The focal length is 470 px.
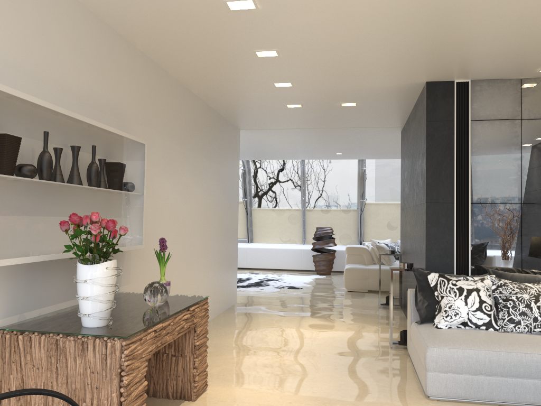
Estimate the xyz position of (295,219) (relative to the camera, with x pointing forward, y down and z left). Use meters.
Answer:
(13.19, 0.45, -0.71)

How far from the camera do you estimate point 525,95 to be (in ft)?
16.0

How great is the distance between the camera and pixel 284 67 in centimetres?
467

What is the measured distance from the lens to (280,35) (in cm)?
388

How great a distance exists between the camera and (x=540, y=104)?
191 inches

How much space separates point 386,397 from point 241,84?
351cm

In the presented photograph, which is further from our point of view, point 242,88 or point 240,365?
point 242,88

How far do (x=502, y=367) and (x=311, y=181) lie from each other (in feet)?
31.5

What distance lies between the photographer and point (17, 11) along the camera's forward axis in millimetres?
2717

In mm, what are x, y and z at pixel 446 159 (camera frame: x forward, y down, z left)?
(4992, -464, -1872)

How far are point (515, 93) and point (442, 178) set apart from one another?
3.76 ft

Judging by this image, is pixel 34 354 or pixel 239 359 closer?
pixel 34 354

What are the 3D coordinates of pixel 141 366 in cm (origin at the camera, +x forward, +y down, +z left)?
(262, 91, 72)

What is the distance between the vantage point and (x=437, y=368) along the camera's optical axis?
3608 mm

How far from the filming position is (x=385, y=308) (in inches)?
296

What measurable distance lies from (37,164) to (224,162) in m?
4.42

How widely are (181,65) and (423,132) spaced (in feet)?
8.88

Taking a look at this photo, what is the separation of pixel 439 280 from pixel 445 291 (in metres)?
0.12

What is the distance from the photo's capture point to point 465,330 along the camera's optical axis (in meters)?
4.01

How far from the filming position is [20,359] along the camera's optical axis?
8.36 feet

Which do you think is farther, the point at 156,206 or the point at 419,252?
the point at 419,252

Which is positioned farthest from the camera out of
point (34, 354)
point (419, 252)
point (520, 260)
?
point (419, 252)

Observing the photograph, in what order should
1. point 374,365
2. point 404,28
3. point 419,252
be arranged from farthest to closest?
point 419,252
point 374,365
point 404,28
